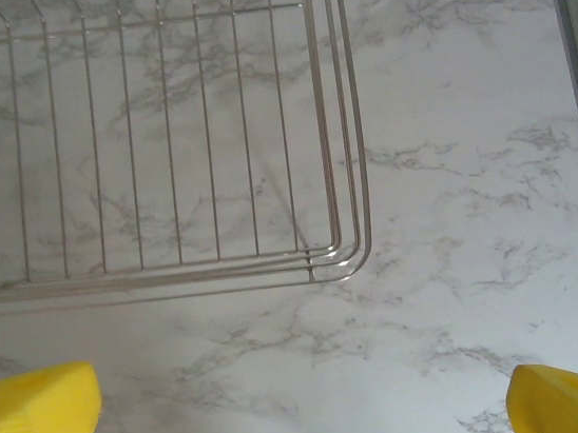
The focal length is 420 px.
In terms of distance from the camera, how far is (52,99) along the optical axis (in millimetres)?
361

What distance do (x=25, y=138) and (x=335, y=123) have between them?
265 millimetres

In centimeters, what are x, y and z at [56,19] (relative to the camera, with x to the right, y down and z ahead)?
(-20.2, -17.2, 36.7)

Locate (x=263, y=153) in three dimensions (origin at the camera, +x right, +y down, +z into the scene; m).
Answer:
(-0.021, -0.053, 0.347)

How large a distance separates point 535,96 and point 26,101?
0.431 m

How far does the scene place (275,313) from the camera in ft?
1.103

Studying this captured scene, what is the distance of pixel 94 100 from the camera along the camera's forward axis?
0.359 m

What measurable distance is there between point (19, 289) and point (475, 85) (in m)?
0.417

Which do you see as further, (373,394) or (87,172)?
(87,172)

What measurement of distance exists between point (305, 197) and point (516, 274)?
182 millimetres

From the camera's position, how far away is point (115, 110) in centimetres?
35.8

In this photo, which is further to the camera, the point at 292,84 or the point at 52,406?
the point at 292,84

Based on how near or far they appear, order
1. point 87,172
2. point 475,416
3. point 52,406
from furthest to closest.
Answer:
point 87,172 → point 475,416 → point 52,406

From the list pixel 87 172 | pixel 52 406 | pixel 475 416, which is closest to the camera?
pixel 52 406

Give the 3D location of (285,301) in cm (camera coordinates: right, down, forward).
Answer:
(-0.3, 6.9, 33.7)

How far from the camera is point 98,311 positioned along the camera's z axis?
344 mm

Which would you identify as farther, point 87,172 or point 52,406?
point 87,172

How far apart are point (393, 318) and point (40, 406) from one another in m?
0.290

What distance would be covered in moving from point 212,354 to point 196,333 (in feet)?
0.070

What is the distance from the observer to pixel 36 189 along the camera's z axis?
14.00 inches

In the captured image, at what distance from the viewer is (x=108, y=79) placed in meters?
0.360

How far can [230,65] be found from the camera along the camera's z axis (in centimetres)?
35.5

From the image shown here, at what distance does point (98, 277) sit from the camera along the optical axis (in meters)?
0.346
